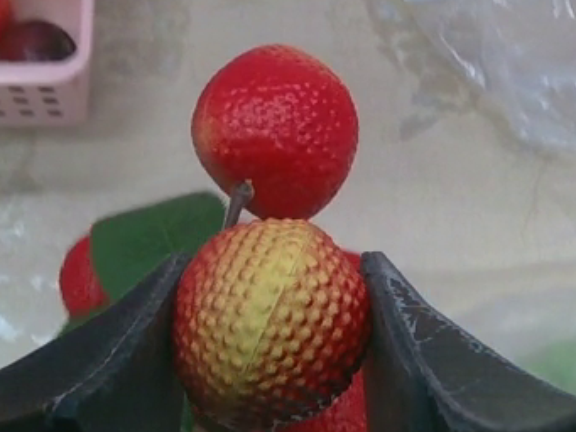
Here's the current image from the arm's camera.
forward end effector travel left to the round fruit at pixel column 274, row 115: 3 cm
